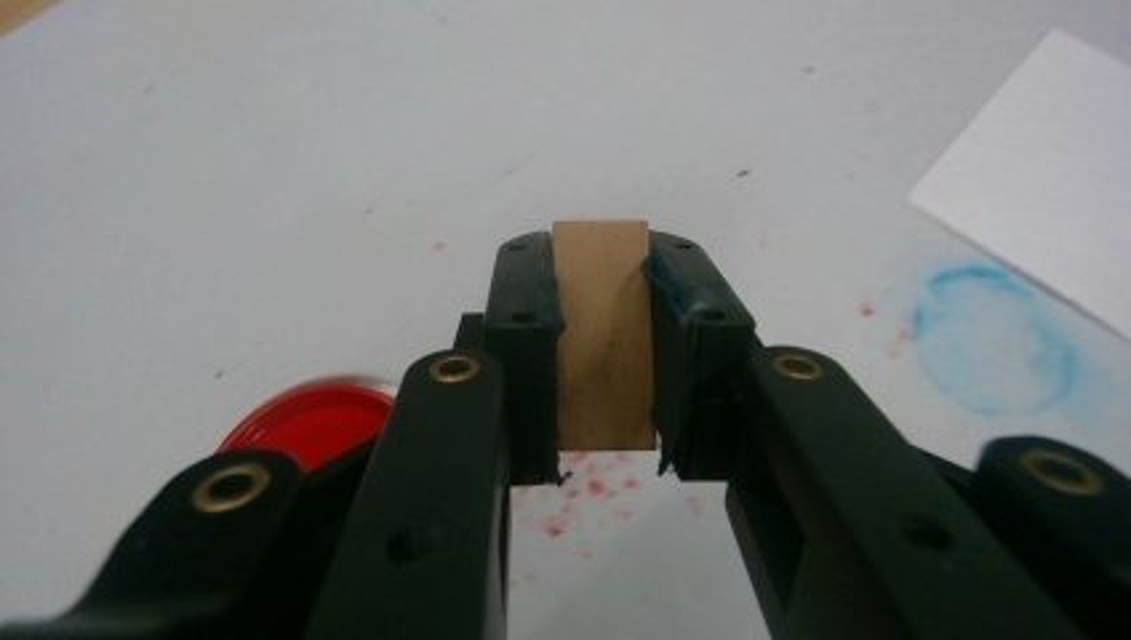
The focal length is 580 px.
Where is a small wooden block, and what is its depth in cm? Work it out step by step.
Pixel: (598, 246)
Opposite edges: (601, 221), (607, 448)
Apparent size = √((607 - 601)² + (448 - 221)²) = 227 px
Real size ≈ 4.1 cm
Distance = focal length · real size / apparent size = 580 · 4.1 / 227 = 10.5 cm
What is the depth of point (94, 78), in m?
0.252
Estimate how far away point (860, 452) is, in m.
0.063
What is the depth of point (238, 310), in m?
0.202
